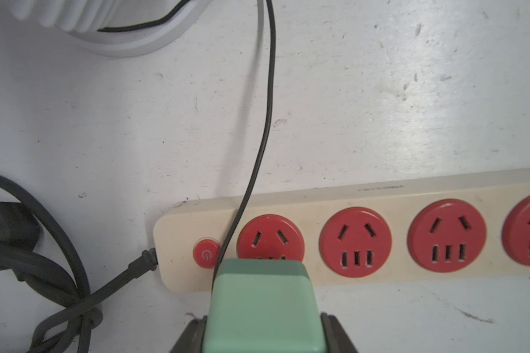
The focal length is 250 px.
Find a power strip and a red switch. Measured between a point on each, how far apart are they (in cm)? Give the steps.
Power strip: at (189, 231), depth ≈ 13.7 cm
Red switch: at (206, 251), depth ≈ 13.7 cm
Gap in the image plane ≈ 1.4 cm
Depth gap = 13.7 - 13.7 = 0.0 cm
Straight-line distance = √(gap in the image plane² + depth gap²) = √(1.4² + 0.0²) = 1.4 cm
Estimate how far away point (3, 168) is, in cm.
17.3
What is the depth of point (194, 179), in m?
0.16
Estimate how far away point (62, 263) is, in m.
0.18
